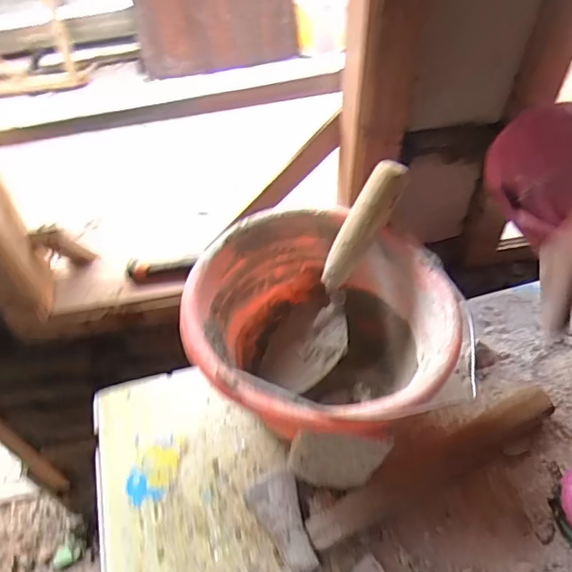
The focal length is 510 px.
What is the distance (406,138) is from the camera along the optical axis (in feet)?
1.92

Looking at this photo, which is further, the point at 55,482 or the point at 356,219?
the point at 55,482

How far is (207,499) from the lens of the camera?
0.51 meters

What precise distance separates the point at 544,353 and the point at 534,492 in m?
0.16

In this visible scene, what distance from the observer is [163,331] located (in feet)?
2.42

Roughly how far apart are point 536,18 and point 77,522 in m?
1.34

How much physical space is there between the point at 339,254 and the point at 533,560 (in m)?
0.33

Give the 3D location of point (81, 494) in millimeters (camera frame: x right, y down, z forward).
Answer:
(-482, 491, 1207)

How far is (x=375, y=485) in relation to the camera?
19.02 inches

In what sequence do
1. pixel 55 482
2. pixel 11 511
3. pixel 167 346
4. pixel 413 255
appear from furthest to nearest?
pixel 11 511 > pixel 55 482 > pixel 167 346 > pixel 413 255

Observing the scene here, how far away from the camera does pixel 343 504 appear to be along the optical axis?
1.571ft

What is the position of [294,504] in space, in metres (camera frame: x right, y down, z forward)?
(0.008, 0.207, 0.487)

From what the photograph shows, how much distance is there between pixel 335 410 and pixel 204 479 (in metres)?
0.21

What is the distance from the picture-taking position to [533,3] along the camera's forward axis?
494mm

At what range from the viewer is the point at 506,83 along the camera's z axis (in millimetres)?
556

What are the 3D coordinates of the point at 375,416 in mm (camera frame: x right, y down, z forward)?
(68, 99, 389)

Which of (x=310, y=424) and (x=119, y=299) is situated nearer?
(x=310, y=424)

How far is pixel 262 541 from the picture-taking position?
0.48 m

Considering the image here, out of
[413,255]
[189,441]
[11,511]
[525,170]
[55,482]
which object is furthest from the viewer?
[11,511]

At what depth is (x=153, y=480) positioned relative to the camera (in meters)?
0.52

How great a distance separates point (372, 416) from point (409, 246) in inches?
7.11

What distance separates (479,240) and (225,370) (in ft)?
1.55

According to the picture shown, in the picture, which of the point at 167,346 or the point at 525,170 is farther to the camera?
the point at 167,346
